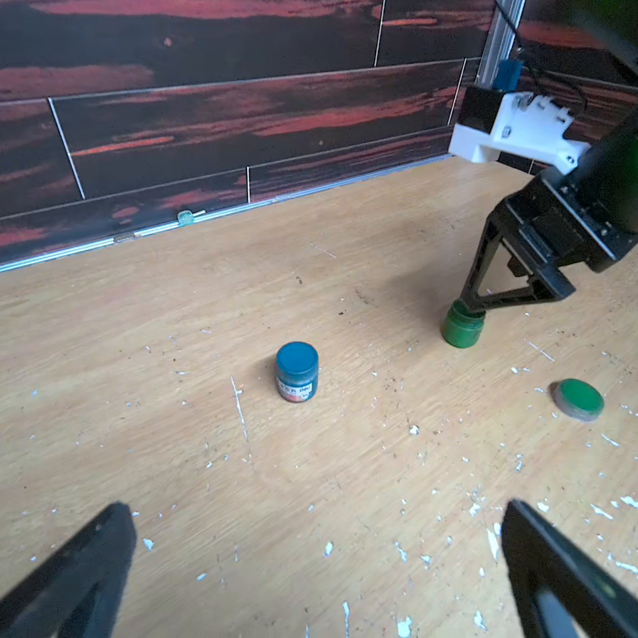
The small blue paint jar sits 199 mm from the gripper's fingertips.
